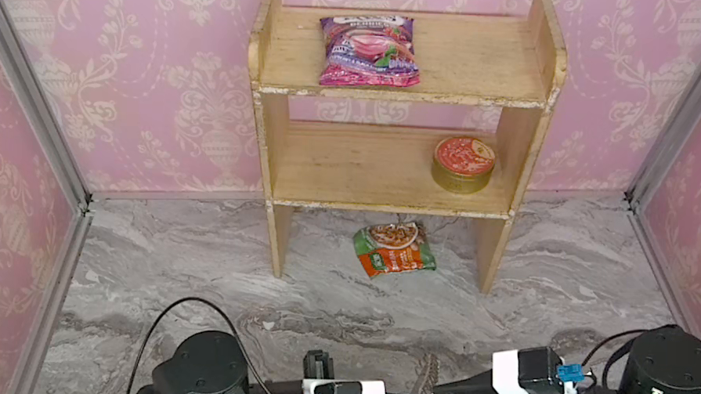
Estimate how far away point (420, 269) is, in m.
1.099
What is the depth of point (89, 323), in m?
1.035
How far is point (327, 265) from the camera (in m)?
1.121
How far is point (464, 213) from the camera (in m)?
0.916
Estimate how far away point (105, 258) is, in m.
1.136
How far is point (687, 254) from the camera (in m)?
1.115
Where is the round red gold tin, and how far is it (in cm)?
(460, 165), 93.0 cm
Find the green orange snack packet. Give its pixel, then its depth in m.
(384, 248), 1.122 m
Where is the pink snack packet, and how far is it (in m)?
(359, 51), 0.769 m
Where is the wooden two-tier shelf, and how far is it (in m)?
(512, 60), 0.806 m
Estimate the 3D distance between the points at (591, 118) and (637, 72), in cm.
10.7
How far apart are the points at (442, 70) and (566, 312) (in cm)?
51.7
